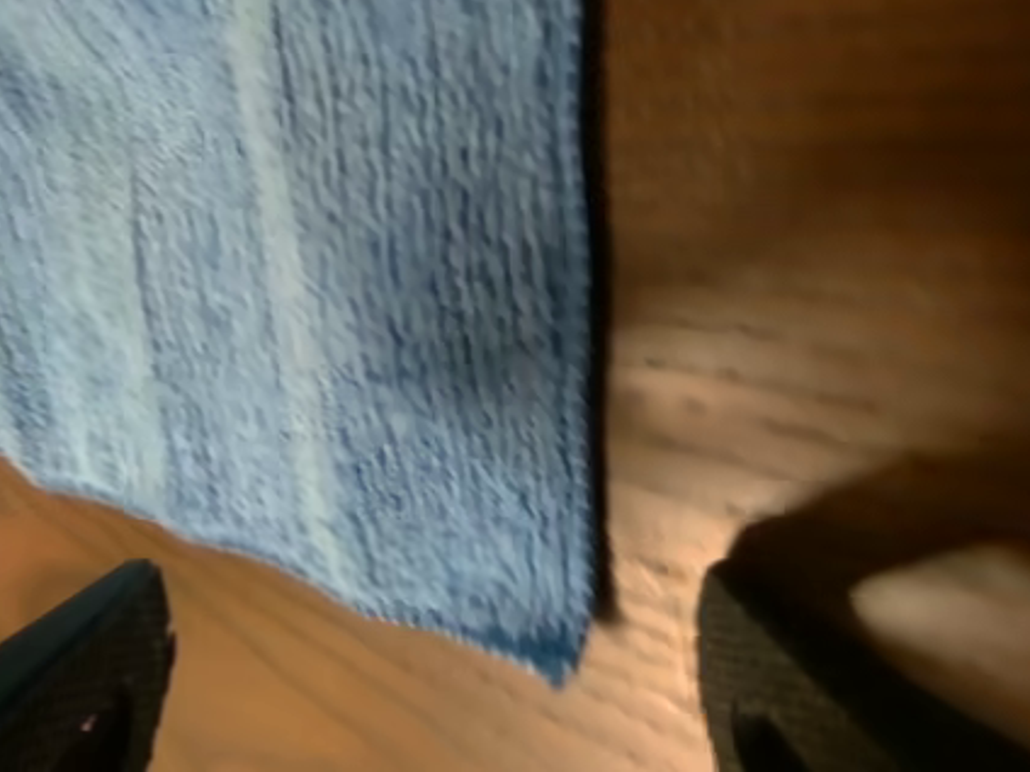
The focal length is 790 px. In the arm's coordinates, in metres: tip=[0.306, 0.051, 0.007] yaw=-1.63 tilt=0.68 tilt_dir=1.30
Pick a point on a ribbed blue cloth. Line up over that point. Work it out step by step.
Ribbed blue cloth: at (200, 108)
Spot straight below the gripper: (523, 543)
Gap right in the image: about -0.067 m
Gap up in the image: about 0.058 m
Image right, in the arm's axes = (cos(yaw), sin(yaw)) = (cos(-1.63), sin(-1.63)) = (-0.059, -0.998)
Image up, in the arm's axes = (-sin(yaw), cos(yaw)) = (0.998, -0.059)
Move = gap right * image right + gap up * image up = -0.067 * (-0.059, -0.998) + 0.058 * (0.998, -0.059) = (0.062, 0.063) m
Target = tip + move = (0.306, 0.051) + (0.062, 0.063) = (0.368, 0.114) m
Length of the move = sqrt(0.062^2 + 0.063^2) = 0.088 m
Lined up before the move (within 0.02 m)? 0.088 >= 0.02, so no
